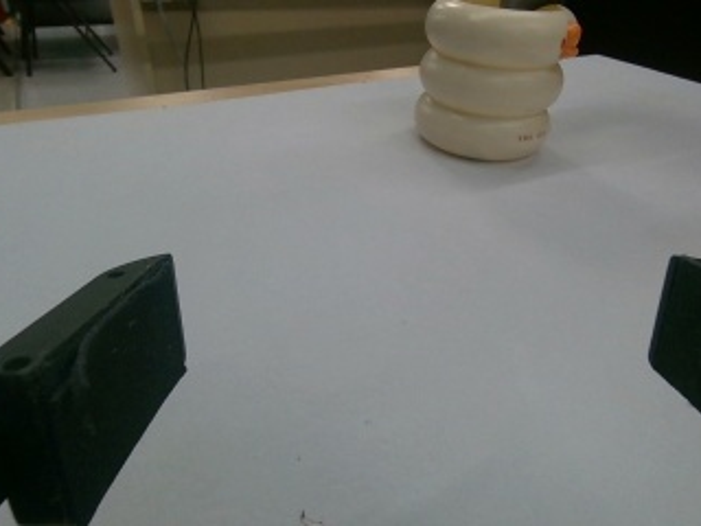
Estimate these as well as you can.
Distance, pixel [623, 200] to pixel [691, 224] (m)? ~0.041 m
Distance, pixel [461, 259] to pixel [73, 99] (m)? ~2.769 m
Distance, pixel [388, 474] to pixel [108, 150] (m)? ~0.292 m
